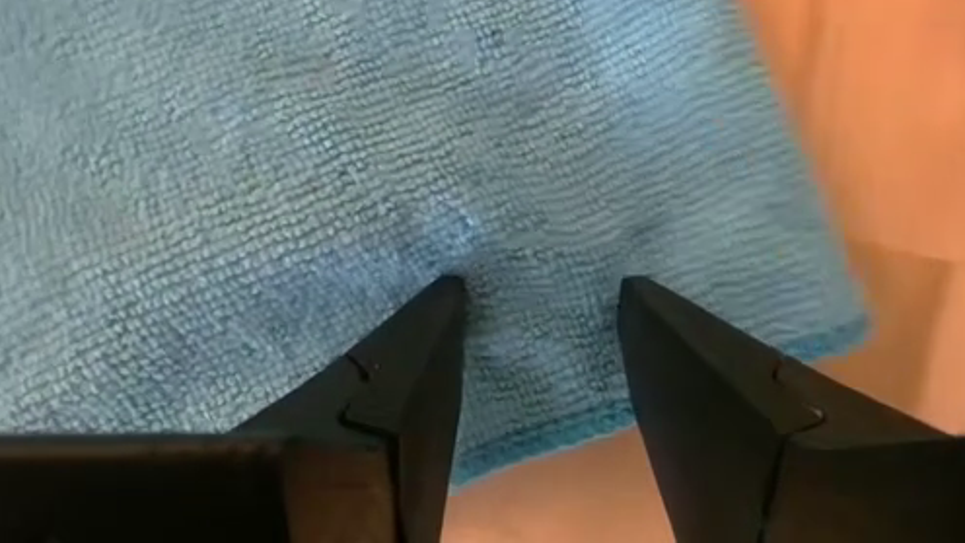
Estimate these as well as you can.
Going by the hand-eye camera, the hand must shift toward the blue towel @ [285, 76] up.
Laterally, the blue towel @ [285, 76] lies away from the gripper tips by 4.7 cm to the left.
